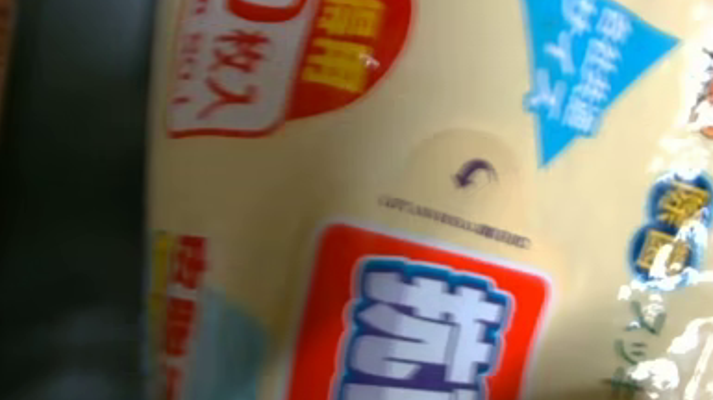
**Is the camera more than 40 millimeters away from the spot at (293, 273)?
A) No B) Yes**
B) Yes

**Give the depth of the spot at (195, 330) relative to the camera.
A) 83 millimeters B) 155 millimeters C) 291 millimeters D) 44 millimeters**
A) 83 millimeters

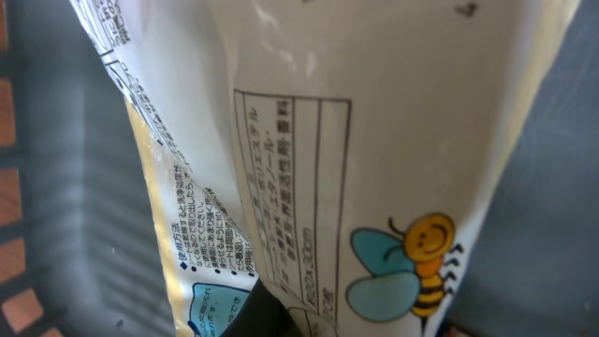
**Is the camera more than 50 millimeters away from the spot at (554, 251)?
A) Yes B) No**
A) Yes

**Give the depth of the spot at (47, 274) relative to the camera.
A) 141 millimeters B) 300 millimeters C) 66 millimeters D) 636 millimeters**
A) 141 millimeters

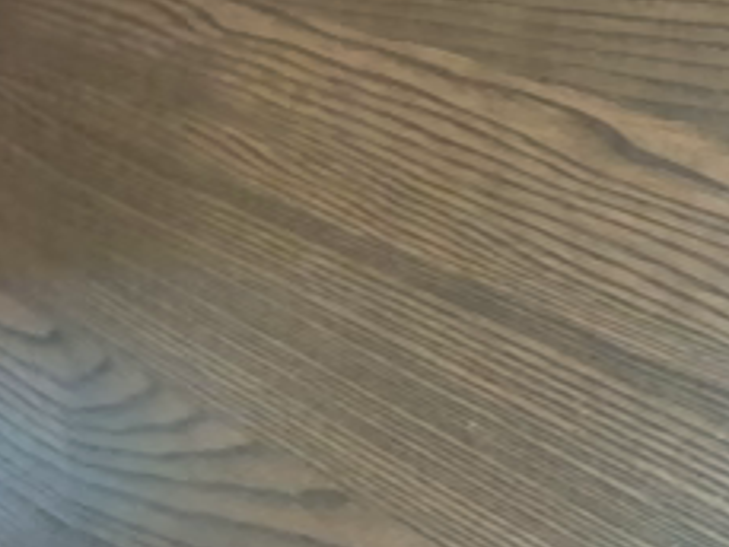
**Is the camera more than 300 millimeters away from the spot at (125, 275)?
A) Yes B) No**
A) Yes

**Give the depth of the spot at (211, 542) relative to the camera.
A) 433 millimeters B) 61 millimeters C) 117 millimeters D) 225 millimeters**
A) 433 millimeters

